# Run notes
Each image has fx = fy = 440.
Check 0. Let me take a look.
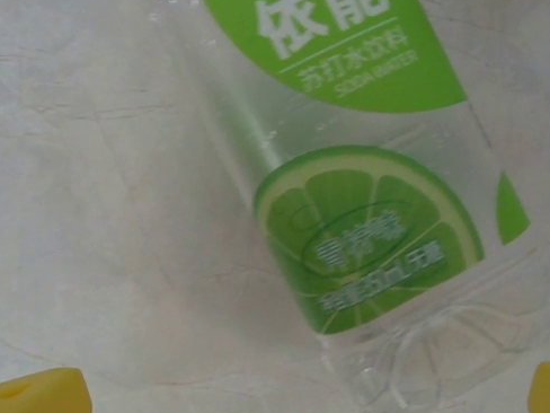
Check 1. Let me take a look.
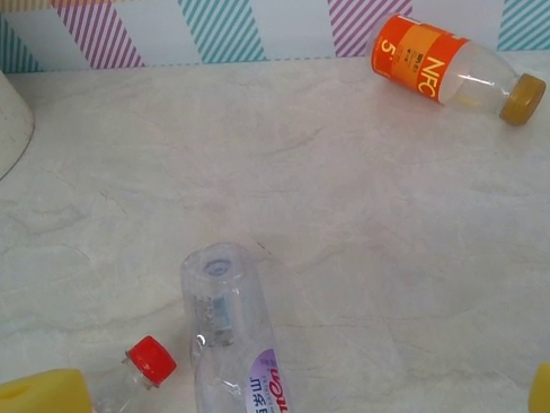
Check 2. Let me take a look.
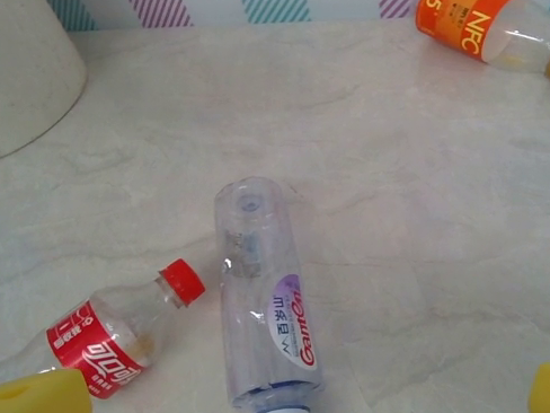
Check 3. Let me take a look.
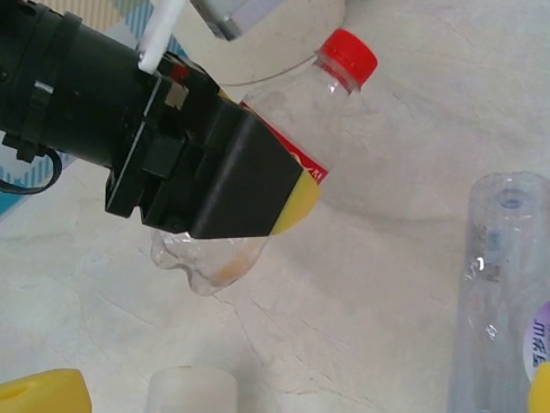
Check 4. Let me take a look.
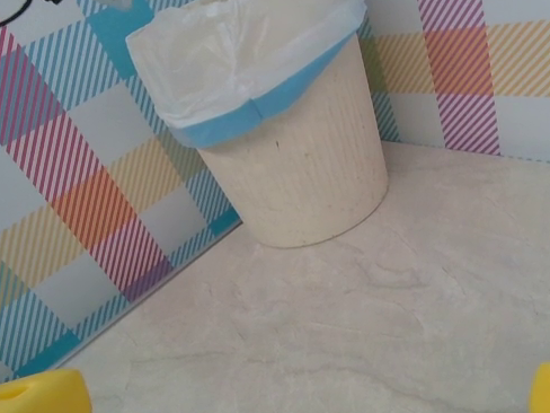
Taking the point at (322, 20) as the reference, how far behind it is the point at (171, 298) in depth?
~6.9 inches
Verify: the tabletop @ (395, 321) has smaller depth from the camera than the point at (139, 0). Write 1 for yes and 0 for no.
1
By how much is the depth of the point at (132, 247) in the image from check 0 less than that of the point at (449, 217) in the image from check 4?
14.6 inches
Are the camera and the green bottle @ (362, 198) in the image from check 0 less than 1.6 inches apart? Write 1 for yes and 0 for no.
0
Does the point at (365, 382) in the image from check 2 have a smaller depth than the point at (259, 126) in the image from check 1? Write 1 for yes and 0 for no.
1
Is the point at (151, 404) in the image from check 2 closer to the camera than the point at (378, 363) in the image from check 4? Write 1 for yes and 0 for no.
1
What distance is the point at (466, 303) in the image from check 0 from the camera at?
~3.4 inches
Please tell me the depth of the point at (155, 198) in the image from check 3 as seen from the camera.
~7.5 inches
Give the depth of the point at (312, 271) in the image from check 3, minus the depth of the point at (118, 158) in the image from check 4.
-12.1 inches
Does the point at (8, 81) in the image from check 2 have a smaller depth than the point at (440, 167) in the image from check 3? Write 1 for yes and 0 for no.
0
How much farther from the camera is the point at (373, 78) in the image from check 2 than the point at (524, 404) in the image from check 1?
7.5 inches
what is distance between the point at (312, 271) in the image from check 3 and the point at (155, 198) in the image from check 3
~7.2 inches
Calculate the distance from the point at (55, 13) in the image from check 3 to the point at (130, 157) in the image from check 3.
~2.6 inches
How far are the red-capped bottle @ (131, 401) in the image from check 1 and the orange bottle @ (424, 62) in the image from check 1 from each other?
~14.2 inches
